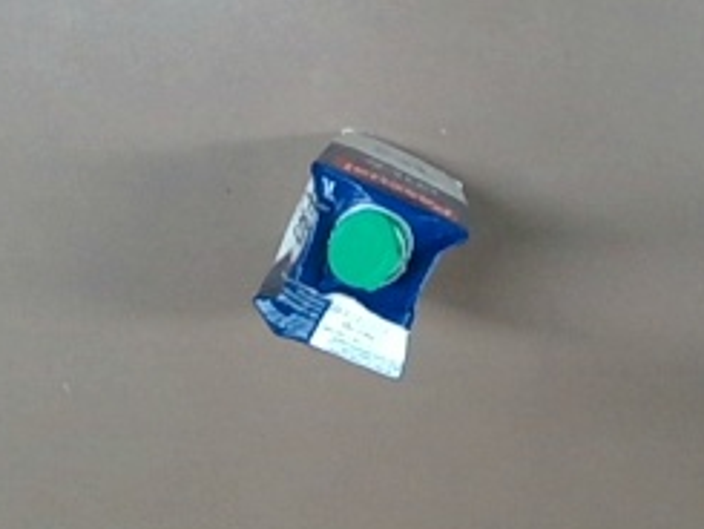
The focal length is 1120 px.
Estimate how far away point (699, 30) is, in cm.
62.3
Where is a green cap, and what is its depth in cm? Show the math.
Position in the image: (366, 254)
Opposite edges: (329, 247), (412, 247)
Apparent span = 412 - 329 = 83 px
True span ≈ 3.3 cm
Depth = focal length × true span / apparent span = 1120 × 3.3 / 83 = 44.5 cm
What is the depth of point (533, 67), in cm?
63.0
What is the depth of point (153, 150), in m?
0.65
